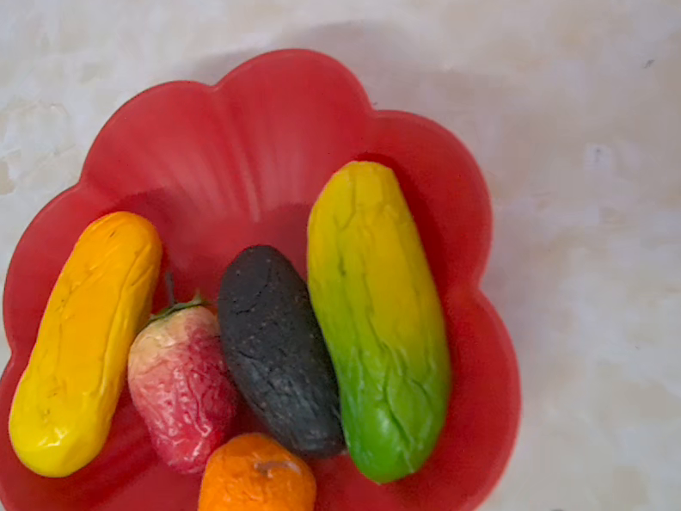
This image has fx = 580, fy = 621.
<question>To slide the papaya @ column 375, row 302 toward the long yellow fruit @ column 65, row 399, which way do I push it, left or right, from the camera's view?</question>
<answer>left</answer>
<question>Which word wrongly describes where the papaya is relative to the long yellow fruit @ column 65, row 399, right or left?</question>
<answer>left</answer>
